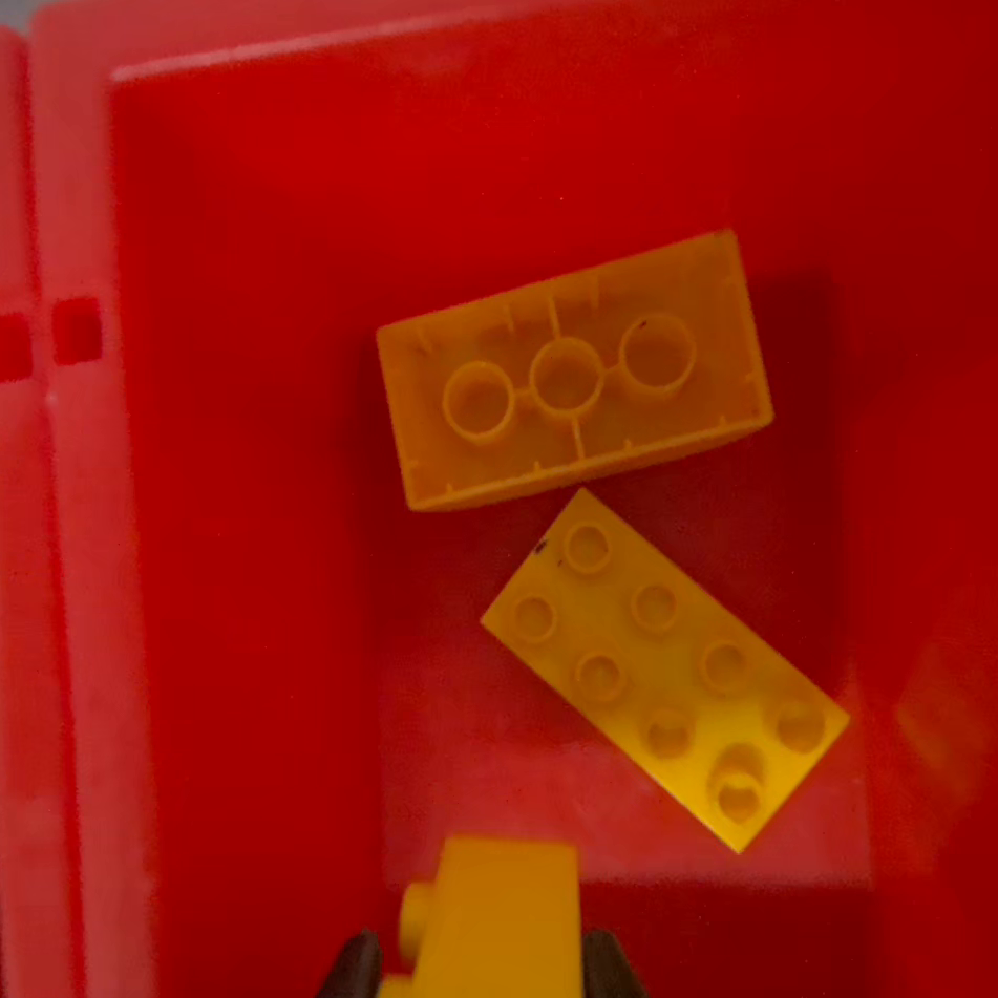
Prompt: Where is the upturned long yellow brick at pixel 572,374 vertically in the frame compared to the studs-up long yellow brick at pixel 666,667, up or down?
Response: Up

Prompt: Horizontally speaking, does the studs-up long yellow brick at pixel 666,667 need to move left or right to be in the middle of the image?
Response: Left

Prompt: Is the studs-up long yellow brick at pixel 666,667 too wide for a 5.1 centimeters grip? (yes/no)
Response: No

